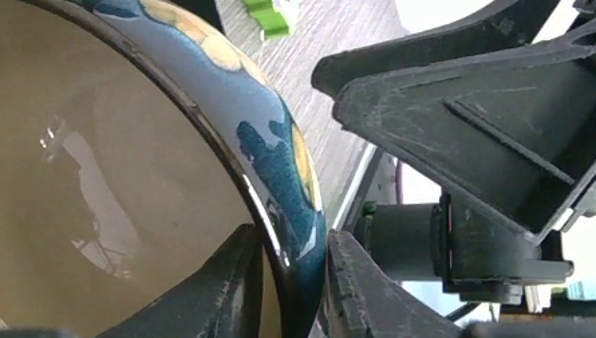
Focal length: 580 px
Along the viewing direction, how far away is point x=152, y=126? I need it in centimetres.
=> Its depth is about 15.3 cm.
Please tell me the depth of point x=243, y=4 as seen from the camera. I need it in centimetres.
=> Depth: 34.9 cm.
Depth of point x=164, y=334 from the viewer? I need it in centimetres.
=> I'd estimate 7.9 cm.
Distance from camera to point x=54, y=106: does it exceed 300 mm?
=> No
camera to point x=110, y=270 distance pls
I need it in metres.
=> I'd estimate 0.175 m.
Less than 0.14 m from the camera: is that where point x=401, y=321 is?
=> Yes
